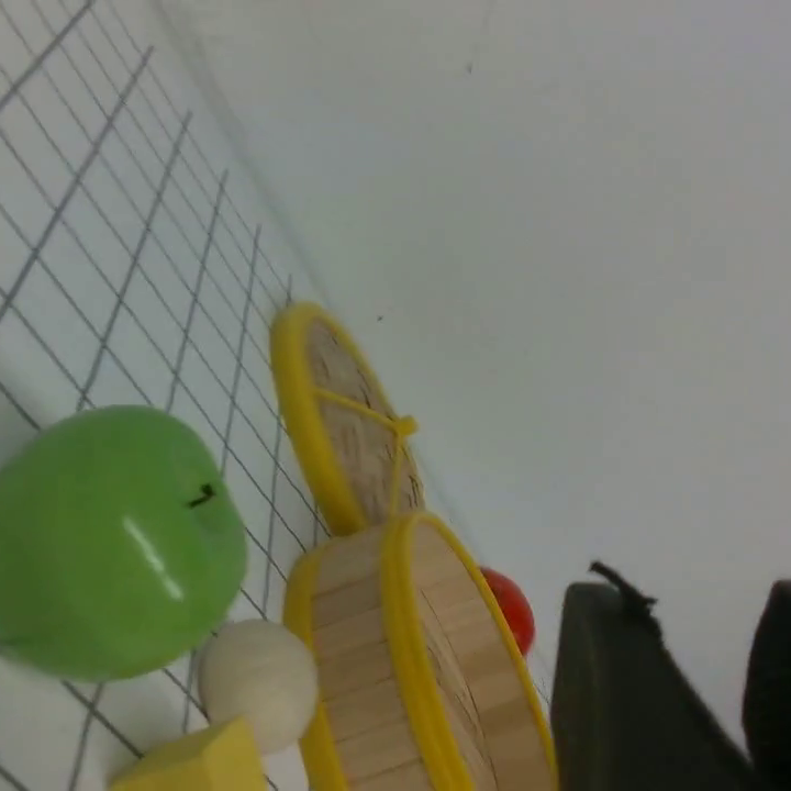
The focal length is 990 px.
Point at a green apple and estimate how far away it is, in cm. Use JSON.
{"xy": [101, 531], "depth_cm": 26.1}
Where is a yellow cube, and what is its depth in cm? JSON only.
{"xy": [209, 761], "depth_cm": 30.4}
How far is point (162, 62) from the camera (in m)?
0.660
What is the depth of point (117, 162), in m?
0.517
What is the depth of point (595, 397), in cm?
85.1
